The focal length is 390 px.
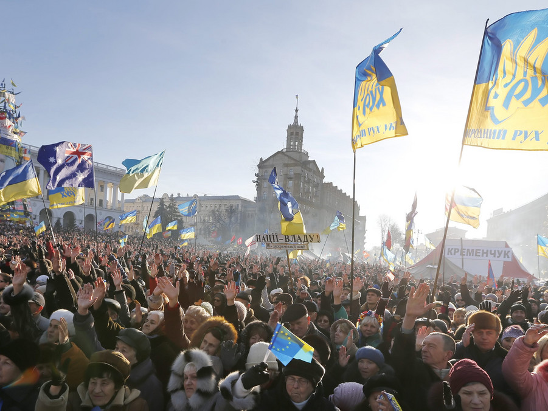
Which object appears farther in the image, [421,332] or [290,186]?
[290,186]

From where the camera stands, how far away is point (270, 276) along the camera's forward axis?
11587 millimetres

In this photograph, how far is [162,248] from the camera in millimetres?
27587

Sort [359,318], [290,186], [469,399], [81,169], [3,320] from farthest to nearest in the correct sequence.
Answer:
1. [290,186]
2. [81,169]
3. [359,318]
4. [3,320]
5. [469,399]

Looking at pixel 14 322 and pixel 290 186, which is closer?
pixel 14 322

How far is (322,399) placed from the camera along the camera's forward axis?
2.92 meters

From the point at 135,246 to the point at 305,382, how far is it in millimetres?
30208

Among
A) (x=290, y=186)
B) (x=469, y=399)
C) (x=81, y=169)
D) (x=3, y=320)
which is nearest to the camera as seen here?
(x=469, y=399)

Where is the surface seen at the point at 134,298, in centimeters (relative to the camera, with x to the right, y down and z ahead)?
(-227, 152, 624)

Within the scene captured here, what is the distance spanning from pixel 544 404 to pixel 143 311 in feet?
14.3

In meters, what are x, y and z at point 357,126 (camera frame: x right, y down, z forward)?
(1.51, -1.42, 7.07)

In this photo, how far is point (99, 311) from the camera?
4264mm

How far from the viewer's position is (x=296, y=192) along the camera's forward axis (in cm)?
6696

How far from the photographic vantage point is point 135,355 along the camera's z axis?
3.54m

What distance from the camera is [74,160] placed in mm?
11314

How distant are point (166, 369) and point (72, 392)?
0.87 m

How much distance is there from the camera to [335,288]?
6.14m

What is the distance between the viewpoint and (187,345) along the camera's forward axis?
4.18 meters

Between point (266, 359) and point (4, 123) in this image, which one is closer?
point (266, 359)

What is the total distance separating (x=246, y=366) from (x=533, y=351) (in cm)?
236

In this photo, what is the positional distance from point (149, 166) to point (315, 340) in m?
9.99

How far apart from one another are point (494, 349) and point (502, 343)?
38.4 inches

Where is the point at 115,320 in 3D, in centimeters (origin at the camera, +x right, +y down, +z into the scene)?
(-198, 144, 480)
